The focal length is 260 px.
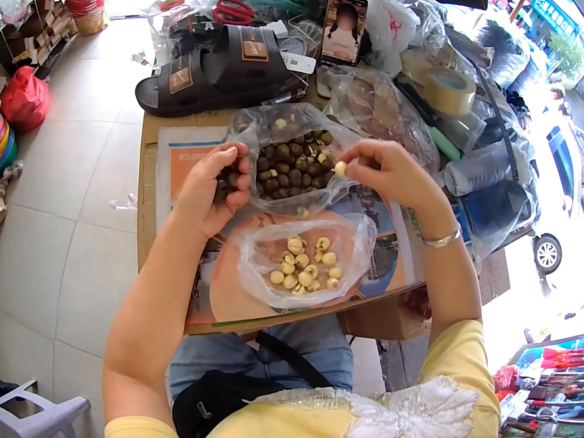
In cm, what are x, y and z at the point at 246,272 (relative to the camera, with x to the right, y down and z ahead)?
(-4.9, 5.9, 28.1)

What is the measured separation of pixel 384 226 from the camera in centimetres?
37.7

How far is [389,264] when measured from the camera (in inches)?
14.41

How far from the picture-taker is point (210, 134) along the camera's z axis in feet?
1.20

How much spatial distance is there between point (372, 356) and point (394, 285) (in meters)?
0.97

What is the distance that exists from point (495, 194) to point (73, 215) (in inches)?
60.65

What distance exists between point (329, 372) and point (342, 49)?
63.6 centimetres

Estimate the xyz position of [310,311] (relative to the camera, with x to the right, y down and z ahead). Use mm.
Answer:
(26, 118, 322)

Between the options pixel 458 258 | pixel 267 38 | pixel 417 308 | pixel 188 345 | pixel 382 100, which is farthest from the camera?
pixel 417 308

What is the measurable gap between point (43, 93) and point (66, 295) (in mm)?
1278

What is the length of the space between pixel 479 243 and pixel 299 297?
1.235ft

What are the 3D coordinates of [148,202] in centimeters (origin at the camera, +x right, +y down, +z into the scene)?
(-19.7, -2.1, 32.6)

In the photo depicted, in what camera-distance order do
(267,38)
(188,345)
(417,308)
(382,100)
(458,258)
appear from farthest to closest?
(417,308), (188,345), (382,100), (267,38), (458,258)

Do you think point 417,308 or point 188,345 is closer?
point 188,345

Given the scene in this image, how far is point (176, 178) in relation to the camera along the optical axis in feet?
1.11

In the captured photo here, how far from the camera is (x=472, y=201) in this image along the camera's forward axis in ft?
1.44

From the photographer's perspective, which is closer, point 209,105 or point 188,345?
point 209,105

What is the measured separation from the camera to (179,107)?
14.03 inches

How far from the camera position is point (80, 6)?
3.286 feet

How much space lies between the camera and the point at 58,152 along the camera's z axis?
1008mm

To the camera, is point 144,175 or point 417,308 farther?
point 417,308

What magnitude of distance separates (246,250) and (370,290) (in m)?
0.18

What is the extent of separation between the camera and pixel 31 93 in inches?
31.75
